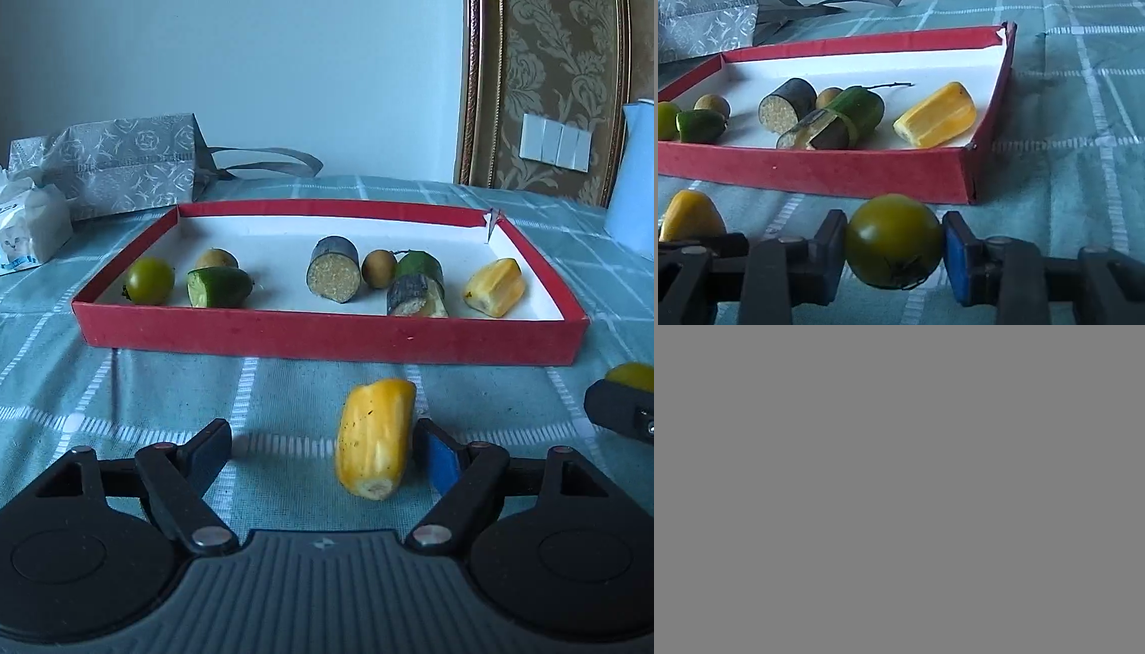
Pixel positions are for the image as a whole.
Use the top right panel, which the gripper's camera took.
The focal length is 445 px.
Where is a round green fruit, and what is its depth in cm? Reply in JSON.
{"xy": [893, 241], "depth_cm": 12.0}
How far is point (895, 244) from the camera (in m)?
0.12
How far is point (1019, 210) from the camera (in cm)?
21.3
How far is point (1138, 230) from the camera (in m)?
0.18
